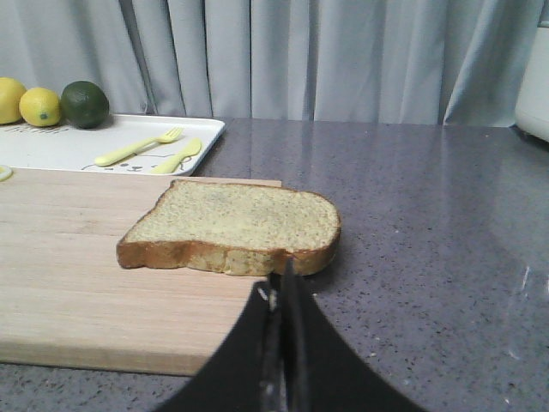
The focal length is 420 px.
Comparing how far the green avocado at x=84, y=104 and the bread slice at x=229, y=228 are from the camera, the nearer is the bread slice.
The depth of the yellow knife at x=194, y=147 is 566 millimeters.
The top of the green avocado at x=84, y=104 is 64 millimeters above the countertop.
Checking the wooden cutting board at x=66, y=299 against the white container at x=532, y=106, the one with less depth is the wooden cutting board.
